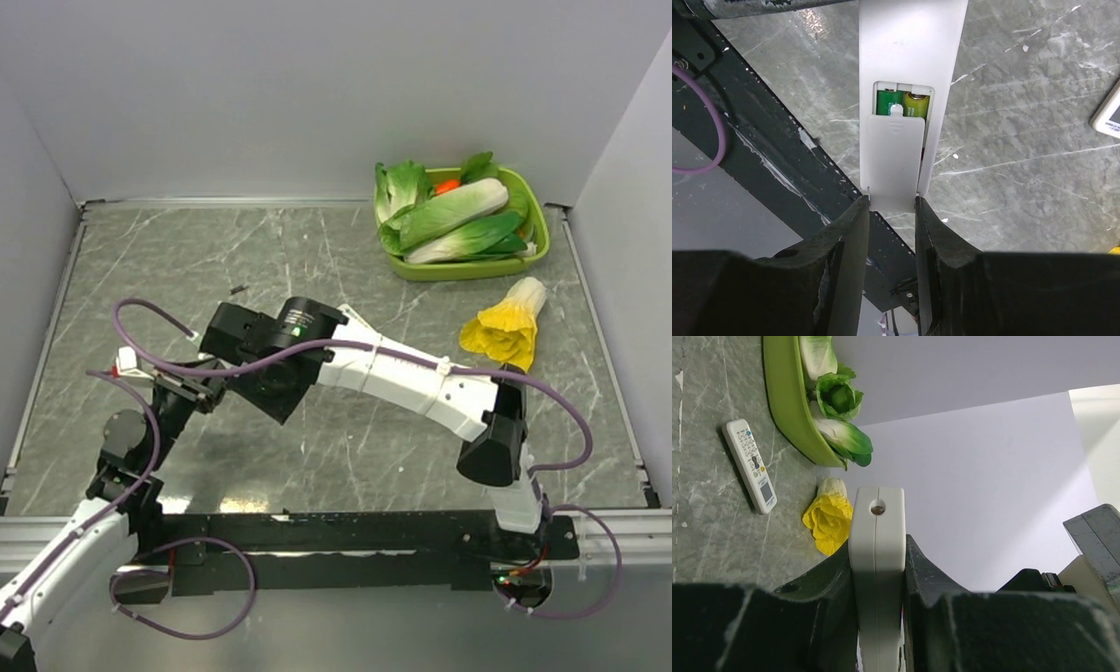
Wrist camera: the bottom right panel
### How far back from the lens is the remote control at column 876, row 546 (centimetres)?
That's 9.5 centimetres.

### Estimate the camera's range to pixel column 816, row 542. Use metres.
It's roughly 0.647 metres from the lens.

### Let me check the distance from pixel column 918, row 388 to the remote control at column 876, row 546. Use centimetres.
I'd say 85.5 centimetres.

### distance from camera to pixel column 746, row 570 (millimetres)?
About 357 millimetres.

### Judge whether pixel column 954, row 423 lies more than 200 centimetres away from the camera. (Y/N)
N

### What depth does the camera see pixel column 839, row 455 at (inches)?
It's 26.4 inches away.

